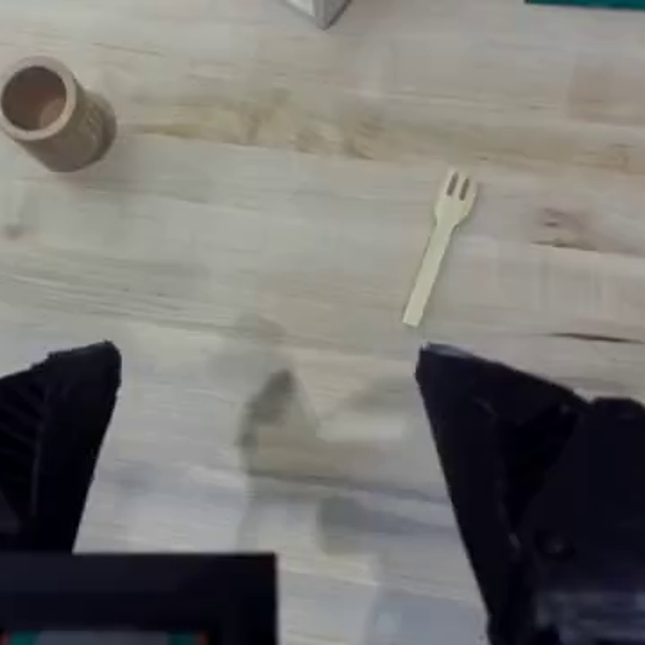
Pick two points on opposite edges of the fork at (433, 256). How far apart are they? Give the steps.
Real span: about 11.1 cm
Endpoints: (407, 323), (466, 175)
Span in the image = sqrt((466 - 407)^2 + (323 - 175)^2) = 159 px
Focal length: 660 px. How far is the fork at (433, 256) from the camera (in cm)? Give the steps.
Distance = focal length * real span / span in the image = 660 * 11.1 / 159 = 46.1 cm
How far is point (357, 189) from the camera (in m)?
0.46
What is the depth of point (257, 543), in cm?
43.1
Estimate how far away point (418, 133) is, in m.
0.46
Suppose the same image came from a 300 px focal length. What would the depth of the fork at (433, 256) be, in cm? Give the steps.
Distance = focal length * real span / span in the image = 300 * 11.1 / 159 = 20.9 cm
